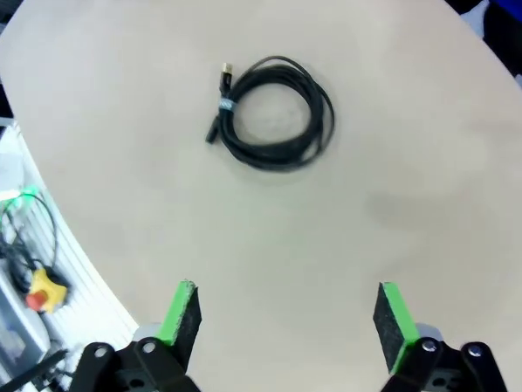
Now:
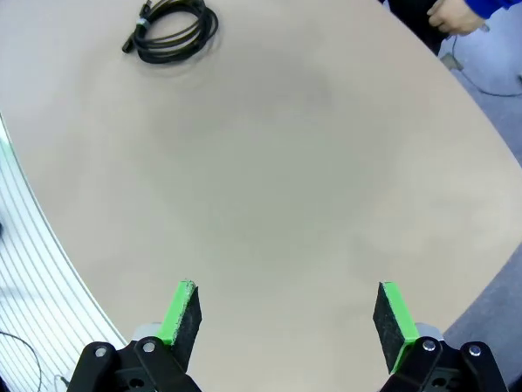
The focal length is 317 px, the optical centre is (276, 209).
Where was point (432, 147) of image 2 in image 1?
out of view
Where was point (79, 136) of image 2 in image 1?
[168, 249]
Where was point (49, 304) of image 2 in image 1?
hidden
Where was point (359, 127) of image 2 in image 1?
[486, 249]
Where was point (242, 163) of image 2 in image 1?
[368, 294]
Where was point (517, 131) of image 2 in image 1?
out of view
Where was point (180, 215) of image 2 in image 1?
[301, 341]
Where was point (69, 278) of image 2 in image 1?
hidden
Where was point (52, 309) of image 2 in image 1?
hidden
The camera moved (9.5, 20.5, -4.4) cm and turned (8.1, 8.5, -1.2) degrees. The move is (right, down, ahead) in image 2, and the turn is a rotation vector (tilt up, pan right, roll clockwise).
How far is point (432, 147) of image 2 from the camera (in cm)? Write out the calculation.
Match in image 1: out of view, so can't triangulate
Estimated depth ≈ 38.4 cm
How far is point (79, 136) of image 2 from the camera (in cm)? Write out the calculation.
Match in image 1: (168, 249)
Lens distortion: too large to triangulate
Estimated depth ≈ 39.3 cm
